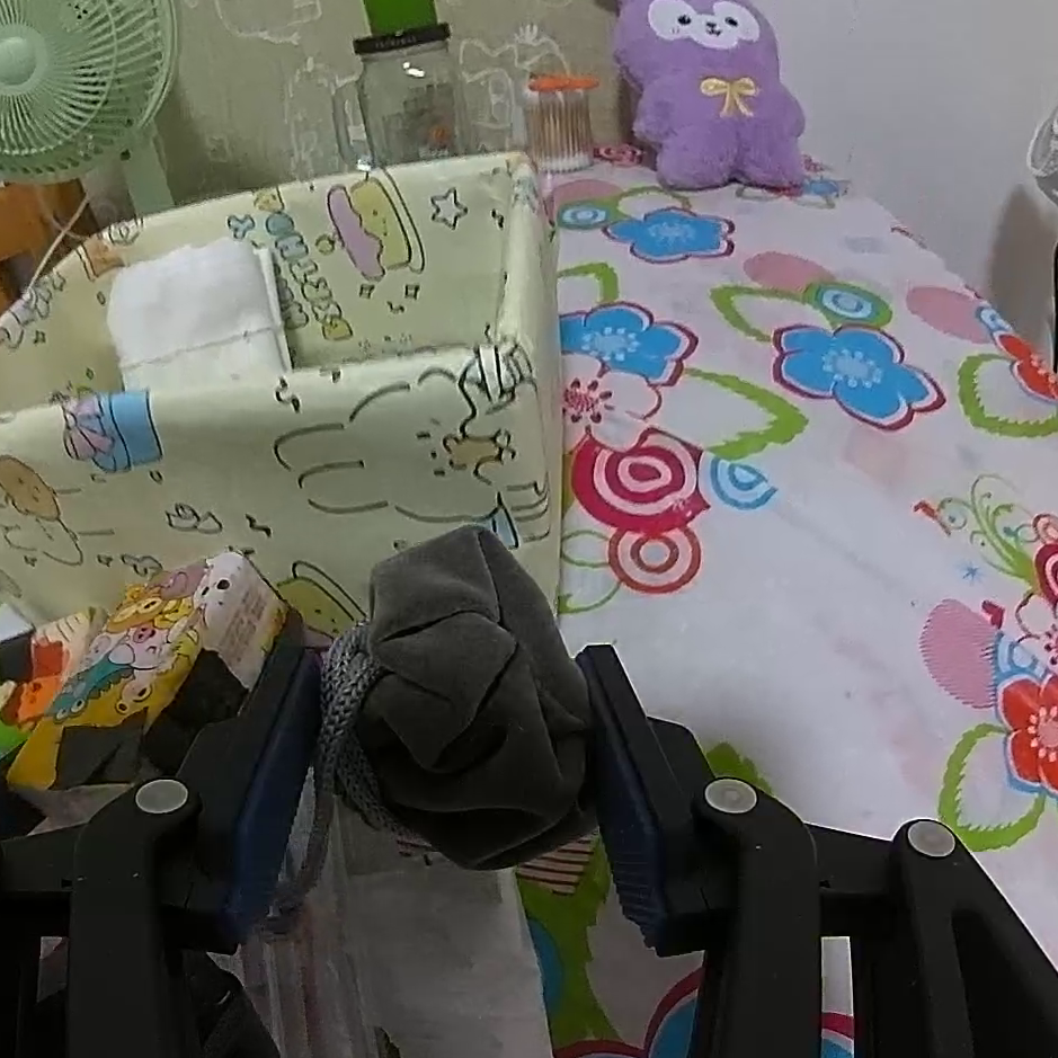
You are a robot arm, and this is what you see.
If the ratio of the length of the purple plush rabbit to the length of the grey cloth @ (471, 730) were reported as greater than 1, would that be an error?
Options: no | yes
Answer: no
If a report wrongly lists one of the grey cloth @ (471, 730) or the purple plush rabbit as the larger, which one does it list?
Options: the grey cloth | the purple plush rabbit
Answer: the grey cloth
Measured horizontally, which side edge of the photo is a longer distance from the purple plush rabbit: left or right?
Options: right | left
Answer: left
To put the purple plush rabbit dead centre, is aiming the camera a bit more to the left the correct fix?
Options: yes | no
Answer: no
